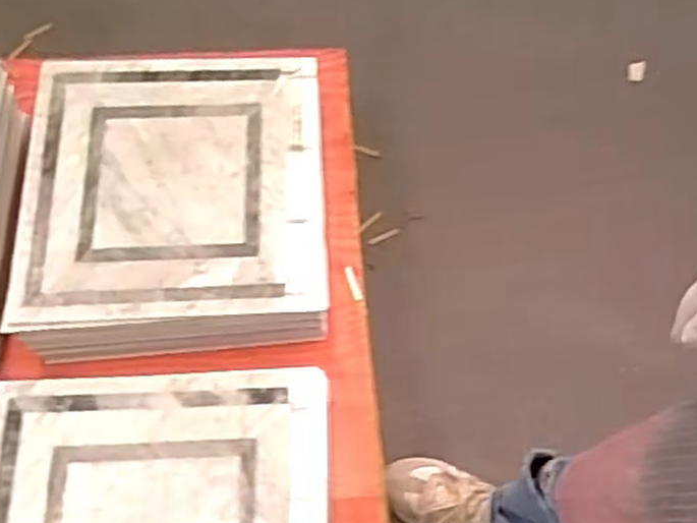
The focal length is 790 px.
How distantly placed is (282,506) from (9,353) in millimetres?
464

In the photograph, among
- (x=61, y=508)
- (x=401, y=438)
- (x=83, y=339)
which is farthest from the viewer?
(x=401, y=438)

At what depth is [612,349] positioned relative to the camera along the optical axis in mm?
1269

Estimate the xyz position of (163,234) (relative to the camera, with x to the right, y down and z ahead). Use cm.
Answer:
(-24.6, -3.8, 107.2)

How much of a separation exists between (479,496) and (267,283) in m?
0.419

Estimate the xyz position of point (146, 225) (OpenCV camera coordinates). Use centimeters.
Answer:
(-27.0, -5.0, 107.7)

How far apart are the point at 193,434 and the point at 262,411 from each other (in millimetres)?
85

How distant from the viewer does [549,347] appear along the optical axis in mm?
1286

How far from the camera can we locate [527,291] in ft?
4.374

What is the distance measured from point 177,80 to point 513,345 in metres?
0.673

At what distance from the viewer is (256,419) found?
974mm

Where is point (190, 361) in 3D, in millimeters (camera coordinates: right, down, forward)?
(-225, 144, 1162)

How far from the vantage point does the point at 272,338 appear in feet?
3.837

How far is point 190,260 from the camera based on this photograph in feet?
3.479

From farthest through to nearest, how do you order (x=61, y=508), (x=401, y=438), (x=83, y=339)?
(x=401, y=438), (x=83, y=339), (x=61, y=508)

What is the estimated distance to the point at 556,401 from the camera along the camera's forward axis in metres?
1.265

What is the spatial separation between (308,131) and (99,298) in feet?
1.208

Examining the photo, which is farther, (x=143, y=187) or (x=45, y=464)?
(x=143, y=187)

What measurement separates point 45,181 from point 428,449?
2.283 ft

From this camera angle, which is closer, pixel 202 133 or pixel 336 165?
pixel 202 133

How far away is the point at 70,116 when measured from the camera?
113.4 centimetres

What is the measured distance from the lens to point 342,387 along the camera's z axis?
113.1 centimetres

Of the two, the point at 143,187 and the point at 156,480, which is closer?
the point at 156,480
